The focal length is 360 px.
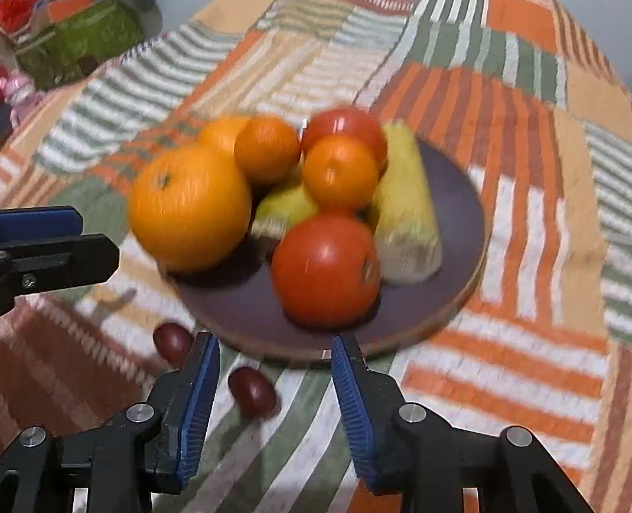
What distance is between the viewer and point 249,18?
434 mm

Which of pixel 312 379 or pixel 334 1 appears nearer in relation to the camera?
pixel 312 379

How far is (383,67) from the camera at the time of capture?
350mm

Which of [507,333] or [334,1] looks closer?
[507,333]

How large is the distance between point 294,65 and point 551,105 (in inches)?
11.12

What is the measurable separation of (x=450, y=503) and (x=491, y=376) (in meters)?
0.118

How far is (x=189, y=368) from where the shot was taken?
94 millimetres

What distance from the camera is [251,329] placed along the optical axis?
0.168m

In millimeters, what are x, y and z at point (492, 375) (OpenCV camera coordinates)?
(86, 56, 155)

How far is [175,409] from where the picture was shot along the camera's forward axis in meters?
0.075

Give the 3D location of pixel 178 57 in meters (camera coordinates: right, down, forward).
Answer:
(-0.167, -0.254, 0.390)

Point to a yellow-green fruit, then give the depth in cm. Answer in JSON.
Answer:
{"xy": [286, 209], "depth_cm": 18.9}

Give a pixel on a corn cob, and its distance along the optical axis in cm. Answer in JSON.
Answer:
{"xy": [403, 213], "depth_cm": 17.3}

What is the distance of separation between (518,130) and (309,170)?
221mm

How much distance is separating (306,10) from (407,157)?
14.11 inches

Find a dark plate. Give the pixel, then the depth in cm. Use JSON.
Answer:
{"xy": [461, 208], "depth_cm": 20.2}

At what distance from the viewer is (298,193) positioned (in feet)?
0.643

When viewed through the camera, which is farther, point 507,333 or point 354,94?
point 354,94

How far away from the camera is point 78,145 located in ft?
1.049

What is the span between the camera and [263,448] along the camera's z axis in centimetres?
14.0
